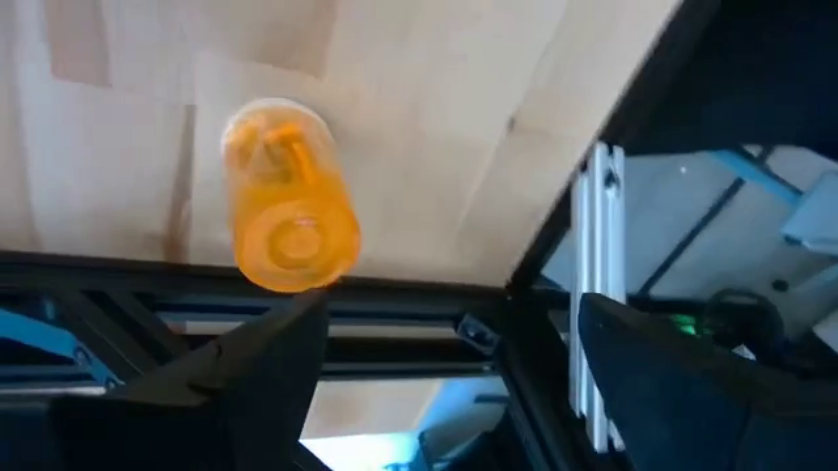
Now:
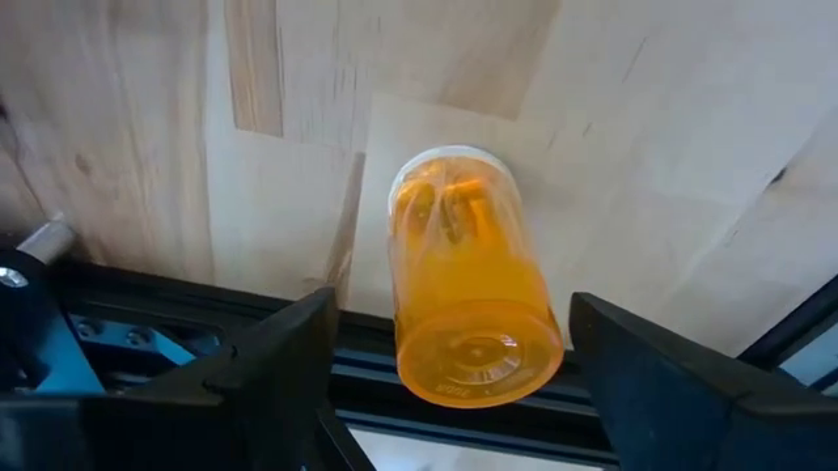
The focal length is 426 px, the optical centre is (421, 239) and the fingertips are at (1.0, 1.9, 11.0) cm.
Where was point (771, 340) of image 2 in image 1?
[534, 250]
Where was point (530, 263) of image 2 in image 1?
[336, 177]
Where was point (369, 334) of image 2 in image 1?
[214, 281]
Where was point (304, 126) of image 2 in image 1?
[132, 78]
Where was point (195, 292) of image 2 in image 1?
[16, 259]
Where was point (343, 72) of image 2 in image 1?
[167, 31]
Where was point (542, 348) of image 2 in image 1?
[345, 227]
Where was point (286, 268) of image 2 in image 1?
[122, 227]
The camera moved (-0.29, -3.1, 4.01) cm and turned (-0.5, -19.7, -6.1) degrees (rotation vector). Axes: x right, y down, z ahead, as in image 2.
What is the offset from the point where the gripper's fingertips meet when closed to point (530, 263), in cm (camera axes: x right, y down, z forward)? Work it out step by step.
Same point in image 1: (336, 177)
Lens distortion: small
With the camera's turn undone = (336, 177) rotated by (0.5, 19.7, 6.1) degrees = (491, 173)
Shift in y = 173 - 263 = -90 px
Pixels from centre = 173 - 239 = -66 px
Depth = (focal length × move down - pixels from centre × move ahead) / shift = (426 × (-3.1) - (-66) × 4.01) / (-90) = (-1320.6 - (-264.66)) / (-90) = -1055.94 / (-90) = 11.7 cm
Right of the camera = (x - centre x) × depth / focal length = (530 - 421) × 11.7 / 426 = 3.0 cm
Down from the camera = (y - centre y) × depth / focal length = (263 - 239) × 11.7 / 426 = 0.7 cm
Offset = (right, down, depth) - fingertips = (3.0, 0.7, 11.7) - (1.0, 1.9, 11.0) = (2.0, -1.2, 0.7) cm
Would closing now pinch that exact spot? maybe
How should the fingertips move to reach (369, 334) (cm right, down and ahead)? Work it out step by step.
Same point in image 1: (214, 281)
Lens distortion: small
With the camera's turn undone = (214, 281) rotated by (0.5, 19.7, 6.1) degrees = (372, 261)
Shift in y = 261 - 334 = -73 px
Pixels from centre = 261 - 239 = 22 px
Depth = (focal length × move down - pixels from centre × move ahead) / shift = (426 × (-3.1) - 22 × 4.01) / (-73) = (-1320.6 - 88.22) / (-73) = -1408.82 / (-73) = 19.3 cm
Right of the camera = (x - centre x) × depth / focal length = (369 - 421) × 19.3 / 426 = -2.4 cm
Down from the camera = (y - centre y) × depth / focal length = (334 - 239) × 19.3 / 426 = 4.3 cm
Offset = (right, down, depth) - fingertips = (-2.4, 4.3, 19.3) - (1.0, 1.9, 11.0) = (-3.4, 2.4, 8.3) cm
Would closing now pinch that exact spot? no
